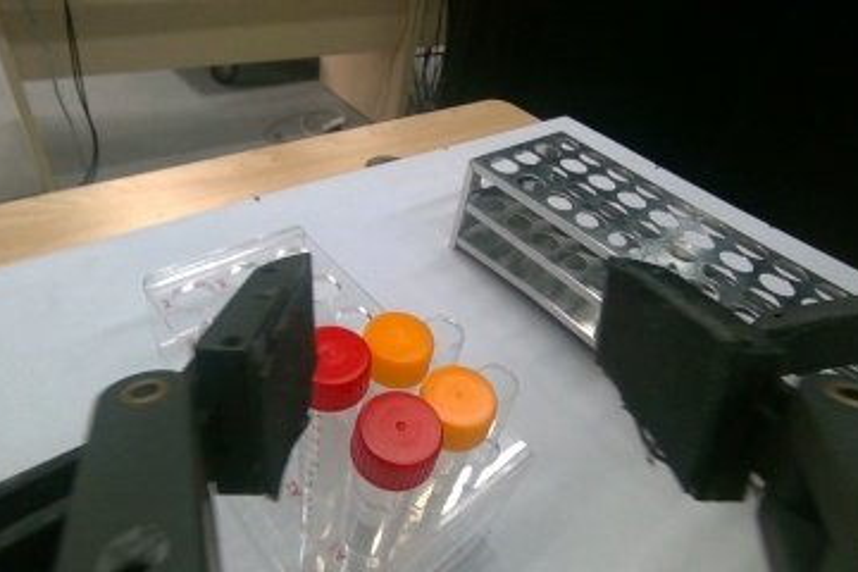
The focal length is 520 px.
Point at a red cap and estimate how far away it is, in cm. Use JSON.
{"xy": [399, 432], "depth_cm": 11.8}
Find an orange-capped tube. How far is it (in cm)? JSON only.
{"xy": [396, 334], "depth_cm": 14.8}
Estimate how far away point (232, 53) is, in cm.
150.6
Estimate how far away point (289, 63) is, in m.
2.454
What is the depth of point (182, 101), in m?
2.009
